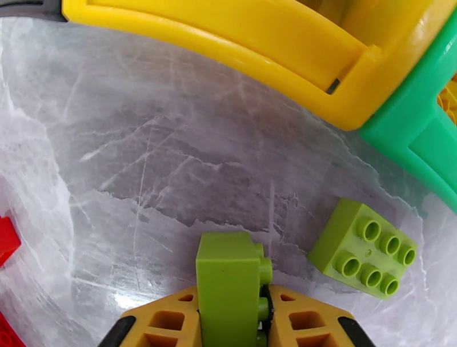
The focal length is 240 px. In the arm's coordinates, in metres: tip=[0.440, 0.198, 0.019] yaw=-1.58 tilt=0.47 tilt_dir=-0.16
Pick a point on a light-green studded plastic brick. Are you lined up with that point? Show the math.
Light-green studded plastic brick: at (226, 273)
Spot straight below the gripper: (240, 294)
Gap right in the image ~ -0.006 m
Gap up in the image ~ 0.022 m
Image right, in the arm's axes = (cos(yaw), sin(yaw)) = (cos(-1.58), sin(-1.58)) = (-0.009, -1.000)
Image up, in the arm's axes = (-sin(yaw), cos(yaw)) = (1.000, -0.009)
Move = gap right * image right + gap up * image up = -0.006 * (-0.009, -1.000) + 0.022 * (1.000, -0.009) = (0.022, 0.006) m
Goal = tip + move = (0.440, 0.198) + (0.022, 0.006) = (0.462, 0.204) m
Length of the move = sqrt(0.022**2 + 0.006**2) = 0.023 m
Lined up (within 0.02 m)? 0.023 >= 0.02, so no
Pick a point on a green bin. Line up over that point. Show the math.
Green bin: at (411, 132)
Spot straight below the gripper: (240, 294)
Gap right in the image ~ 0.052 m
Gap up in the image ~ 0.063 m
Image right, in the arm's axes = (cos(yaw), sin(yaw)) = (cos(-1.58), sin(-1.58)) = (-0.009, -1.000)
Image up, in the arm's axes = (-sin(yaw), cos(yaw)) = (1.000, -0.009)
Move = gap right * image right + gap up * image up = 0.052 * (-0.009, -1.000) + 0.063 * (1.000, -0.009) = (0.063, -0.053) m
Goal = tip + move = (0.440, 0.198) + (0.063, -0.053) = (0.503, 0.145) m
Length of the move = sqrt(0.063**2 + (-0.053)**2) = 0.082 m
Lined up already (within 0.02 m)? 0.082 >= 0.02, so no
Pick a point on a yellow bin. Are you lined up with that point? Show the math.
Yellow bin: at (200, 34)
Spot straight below the gripper: (240, 294)
Gap right in the image ~ -0.014 m
Gap up in the image ~ 0.091 m
Image right, in the arm's axes = (cos(yaw), sin(yaw)) = (cos(-1.58), sin(-1.58)) = (-0.009, -1.000)
Image up, in the arm's axes = (-sin(yaw), cos(yaw)) = (1.000, -0.009)
Move = gap right * image right + gap up * image up = -0.014 * (-0.009, -1.000) + 0.091 * (1.000, -0.009) = (0.091, 0.013) m
Goal = tip + move = (0.440, 0.198) + (0.091, 0.013) = (0.531, 0.211) m
Length of the move = sqrt(0.091**2 + 0.013**2) = 0.092 m
Lined up (within 0.02 m)? 0.092 >= 0.02, so no
